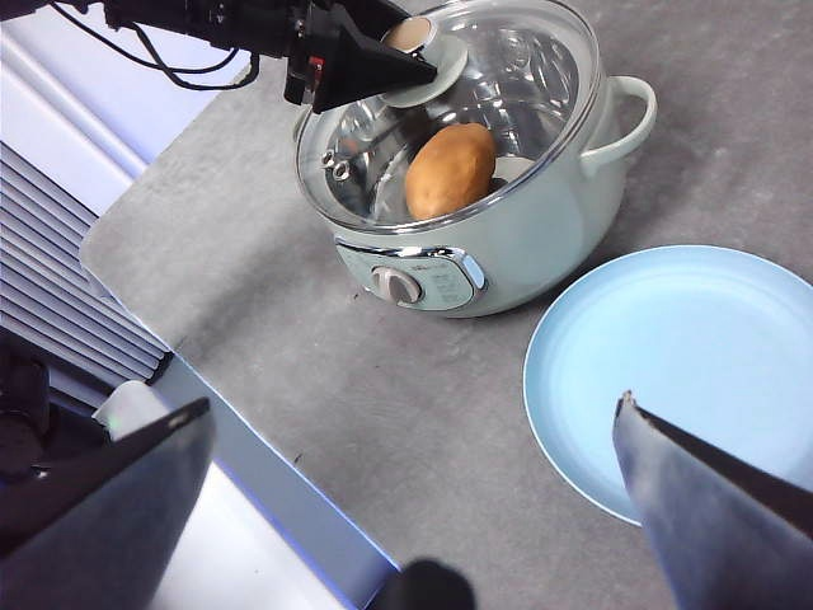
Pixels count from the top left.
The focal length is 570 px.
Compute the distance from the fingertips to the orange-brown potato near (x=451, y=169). The gap is 0.335 m.
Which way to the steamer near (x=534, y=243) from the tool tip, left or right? For the steamer near (x=534, y=243), it's right.
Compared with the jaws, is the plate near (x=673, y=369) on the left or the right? Looks like right.
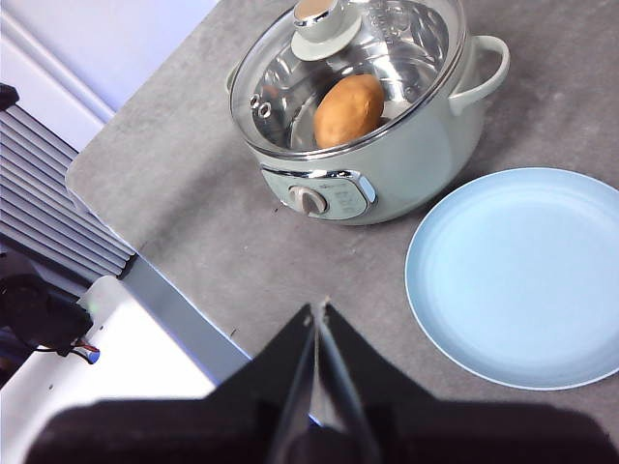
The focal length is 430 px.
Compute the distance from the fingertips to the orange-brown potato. The gap is 0.337 m.
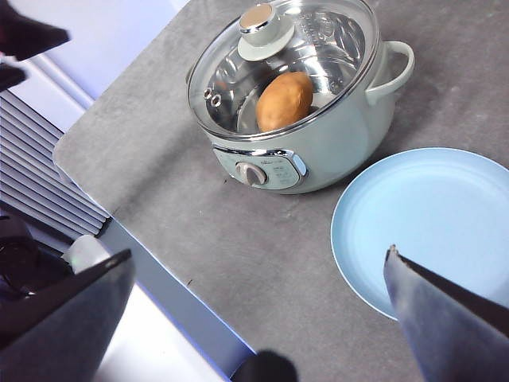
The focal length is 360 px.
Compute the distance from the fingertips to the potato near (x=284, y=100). The gap is 0.338 m.
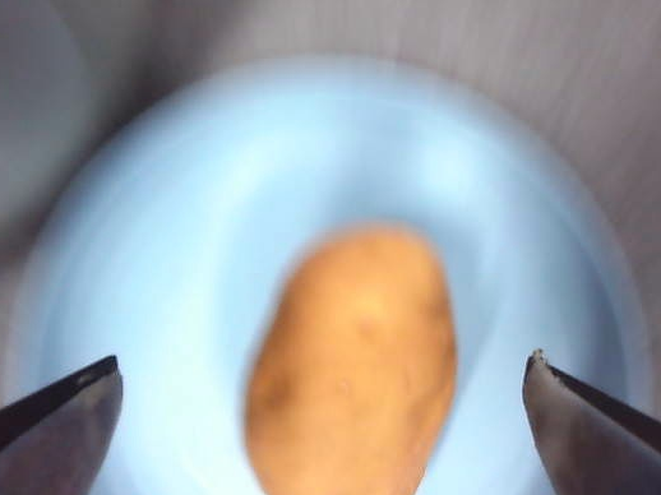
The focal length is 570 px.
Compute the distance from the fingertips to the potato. The gap is 0.026 m.
